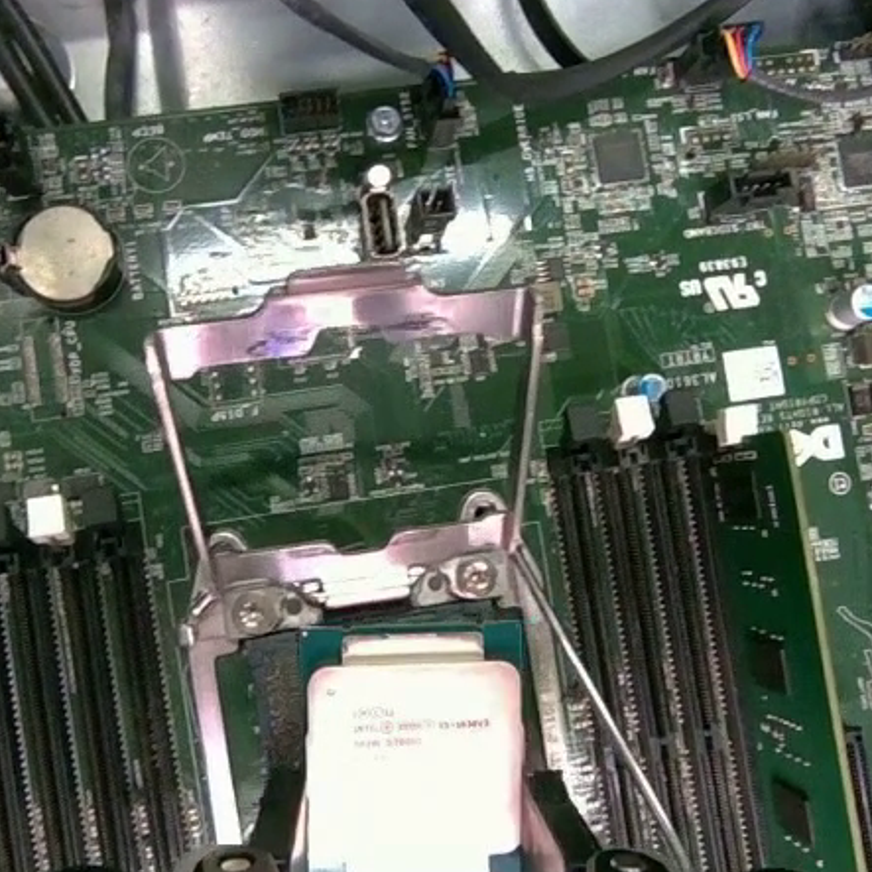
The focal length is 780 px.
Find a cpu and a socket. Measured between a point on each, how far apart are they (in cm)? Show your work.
Cpu: at (414, 772), depth ≈ 15.3 cm
Socket: at (380, 225), depth ≈ 15.9 cm
Gap in the image plane ≈ 11.0 cm
Depth gap = 15.9 - 15.3 = 0.6 cm
Straight-line distance = sqrt(gap in the image plane^2 + depth gap^2) = sqrt(11.0^2 + 0.6^2) = 11.0 cm
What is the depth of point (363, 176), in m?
0.171
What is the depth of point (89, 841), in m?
0.158
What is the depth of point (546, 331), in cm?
17.3
